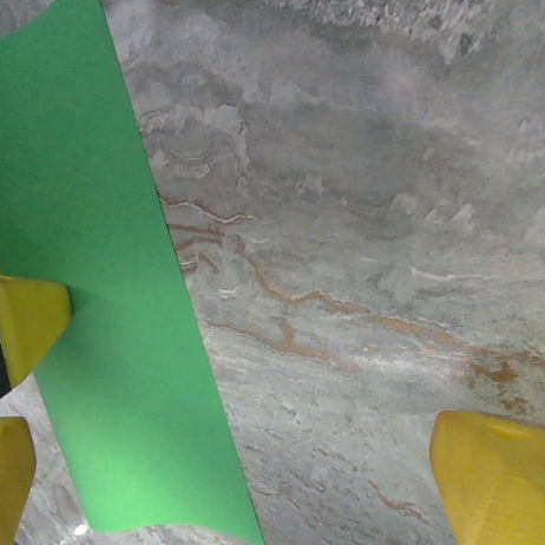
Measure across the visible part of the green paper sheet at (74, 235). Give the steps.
True span ≈ 20.8 cm
Endpoints: (13, 34), (162, 523)
Span in pixels = √((162 − 13)² + (523 − 34)²) = 511 px
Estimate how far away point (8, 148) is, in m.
0.190
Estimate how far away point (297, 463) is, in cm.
13.8
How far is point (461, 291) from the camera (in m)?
0.093
